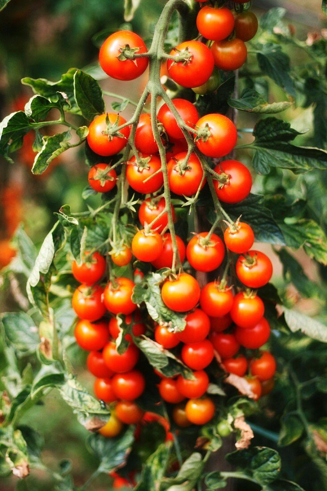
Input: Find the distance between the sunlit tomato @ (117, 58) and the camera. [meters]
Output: 0.409 meters
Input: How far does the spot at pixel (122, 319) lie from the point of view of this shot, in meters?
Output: 0.462 meters
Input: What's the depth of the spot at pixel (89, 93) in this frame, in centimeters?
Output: 44.4 centimeters
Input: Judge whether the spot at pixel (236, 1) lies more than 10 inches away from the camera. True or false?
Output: true
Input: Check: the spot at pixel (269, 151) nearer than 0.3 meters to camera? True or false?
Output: false
